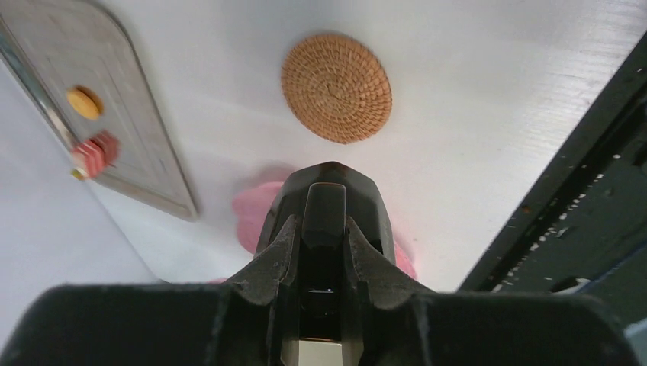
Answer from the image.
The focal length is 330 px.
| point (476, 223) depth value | 0.316 m |
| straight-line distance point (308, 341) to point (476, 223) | 0.252 m |
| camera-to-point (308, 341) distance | 0.116 m |
